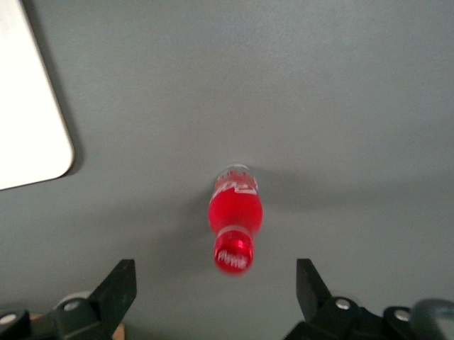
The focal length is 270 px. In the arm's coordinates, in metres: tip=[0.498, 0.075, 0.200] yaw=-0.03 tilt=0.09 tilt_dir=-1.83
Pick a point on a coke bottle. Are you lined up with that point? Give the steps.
Coke bottle: pixel (235, 212)
Where the gripper would land: (215, 247)
Error right in the image: about 0.013 m
Error up in the image: about 0.007 m
Image right, in the arm's axes = (cos(yaw), sin(yaw)) = (cos(-0.03), sin(-0.03)) = (1.000, -0.030)
Image up, in the arm's axes = (-sin(yaw), cos(yaw)) = (0.030, 1.000)
Move = error right * image right + error up * image up = 0.013 * (1.000, -0.030) + 0.007 * (0.030, 1.000) = (0.013, 0.007) m
New position = tip + move = (0.498, 0.075) + (0.013, 0.007) = (0.511, 0.082) m
Length of the move = sqrt(0.013^2 + 0.007^2) = 0.015 m
Lined up (within 0.02 m)? 0.015 < 0.02, so yes
